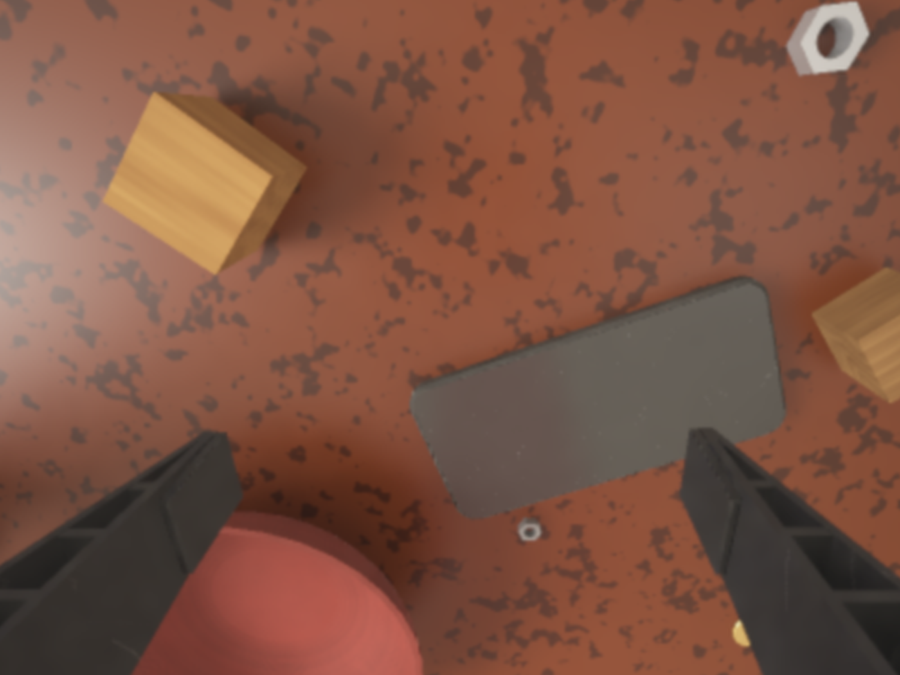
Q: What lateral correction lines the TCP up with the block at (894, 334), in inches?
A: 6.0 in to the right
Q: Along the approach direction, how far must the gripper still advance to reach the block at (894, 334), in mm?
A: around 98 mm
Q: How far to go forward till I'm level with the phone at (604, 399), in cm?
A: around 11.8 cm
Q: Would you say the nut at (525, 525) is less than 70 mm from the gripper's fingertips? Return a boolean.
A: false
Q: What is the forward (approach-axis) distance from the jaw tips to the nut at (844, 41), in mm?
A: around 126 mm
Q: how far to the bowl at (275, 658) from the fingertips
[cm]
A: around 26.1 cm
